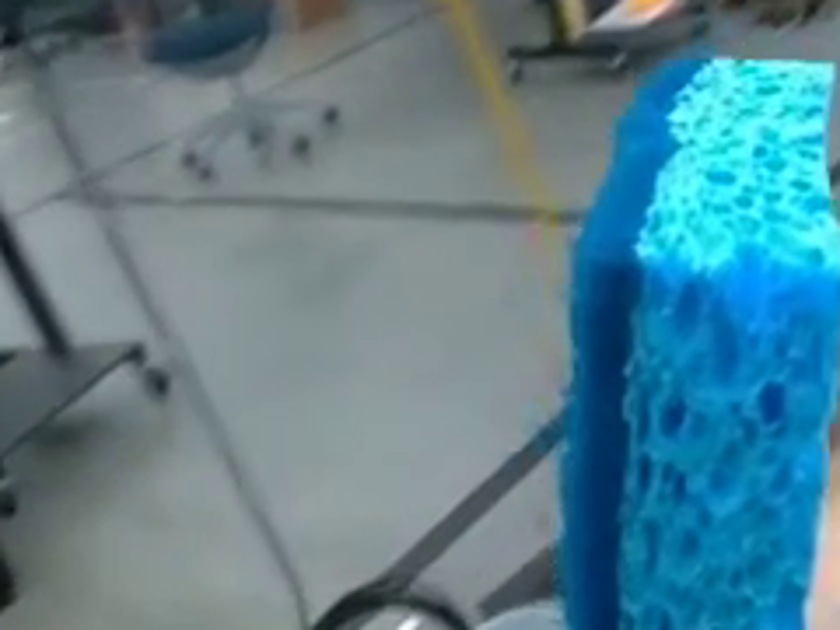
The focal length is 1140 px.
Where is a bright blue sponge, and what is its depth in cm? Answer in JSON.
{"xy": [715, 393], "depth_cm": 6.9}
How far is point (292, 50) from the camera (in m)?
5.489
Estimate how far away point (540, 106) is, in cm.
426.0
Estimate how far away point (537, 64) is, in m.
4.682
